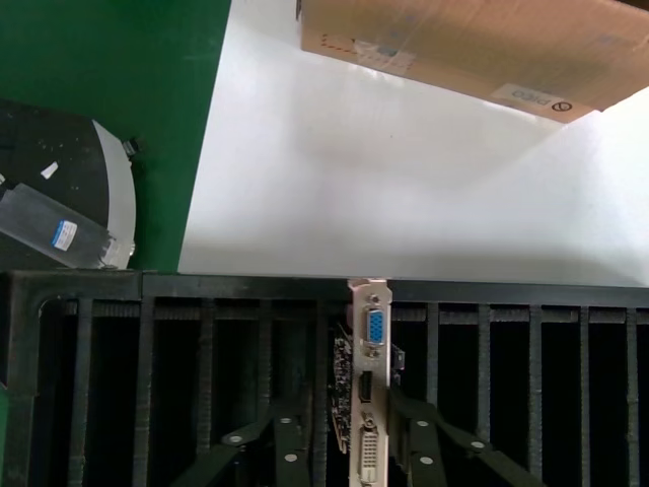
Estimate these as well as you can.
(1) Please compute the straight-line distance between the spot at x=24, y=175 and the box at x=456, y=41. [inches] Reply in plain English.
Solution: My estimate is 31.5 in.
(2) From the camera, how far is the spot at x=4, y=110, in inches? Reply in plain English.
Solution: Close to 29.7 in.
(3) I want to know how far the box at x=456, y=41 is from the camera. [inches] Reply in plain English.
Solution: 13.0 in, roughly.
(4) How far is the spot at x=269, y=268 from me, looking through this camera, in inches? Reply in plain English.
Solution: The depth is 15.0 in.
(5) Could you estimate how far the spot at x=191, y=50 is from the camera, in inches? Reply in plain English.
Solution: Somewhere near 38.9 in.
